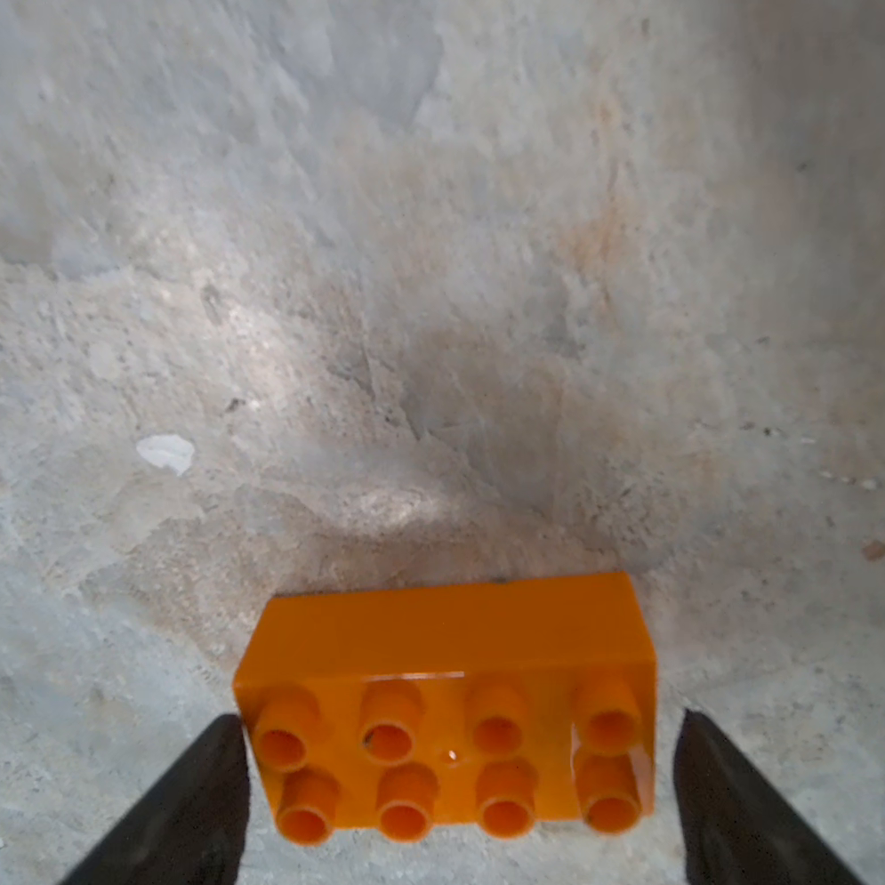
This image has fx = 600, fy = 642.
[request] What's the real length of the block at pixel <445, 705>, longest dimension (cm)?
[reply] around 6.2 cm
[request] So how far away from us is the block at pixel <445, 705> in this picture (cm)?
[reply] around 9.0 cm
